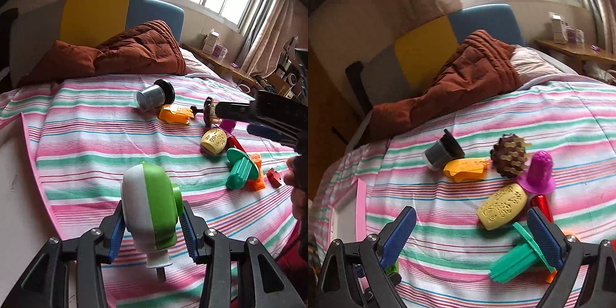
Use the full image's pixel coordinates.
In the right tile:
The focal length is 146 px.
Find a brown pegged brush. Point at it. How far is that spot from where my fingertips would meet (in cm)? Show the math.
Where the fingertips would meet: pixel (472, 205), depth: about 12.9 cm
Brown pegged brush: pixel (509, 159), depth: about 17.1 cm
Ahead = object depth - fingertip depth = 17.1 - 12.9 = 4.2 cm
Right of the fingertips: about 4.6 cm
Down from the fingertips: about -4.4 cm
Total distance = sqrt(ahead^2 + right^2 + down^2) = sqrt(4.2^2 + 4.6^2 + (-4.4)^2) = 7.6 cm
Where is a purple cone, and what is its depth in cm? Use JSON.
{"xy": [539, 173], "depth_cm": 15.9}
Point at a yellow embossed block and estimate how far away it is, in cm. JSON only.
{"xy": [502, 206], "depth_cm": 16.2}
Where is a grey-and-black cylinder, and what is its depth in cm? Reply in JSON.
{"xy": [442, 151], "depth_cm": 23.0}
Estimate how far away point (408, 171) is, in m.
0.28
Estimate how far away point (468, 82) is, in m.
0.33
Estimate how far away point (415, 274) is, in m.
0.15
